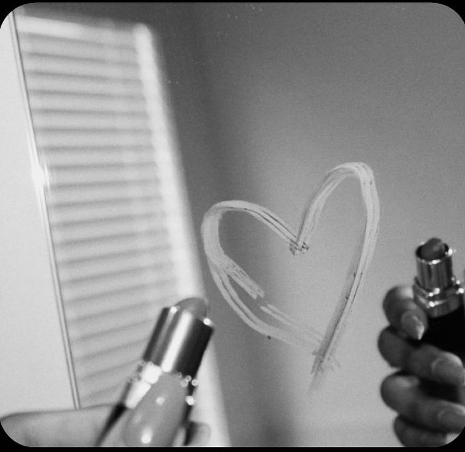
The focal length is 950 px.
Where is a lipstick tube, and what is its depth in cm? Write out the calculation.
Position in the image: (162, 380)
Edges: (132, 445), (200, 299)
Span in pixels = √((200 − 132)² + (445 − 299)²) = 161 px
Real span ≈ 6.0 cm
Depth = focal length × real span / span in pixels = 950 × 6.0 / 161 = 35.4 cm
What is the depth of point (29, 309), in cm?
40.0
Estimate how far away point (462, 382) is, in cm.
35.1
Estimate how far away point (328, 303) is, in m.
0.362
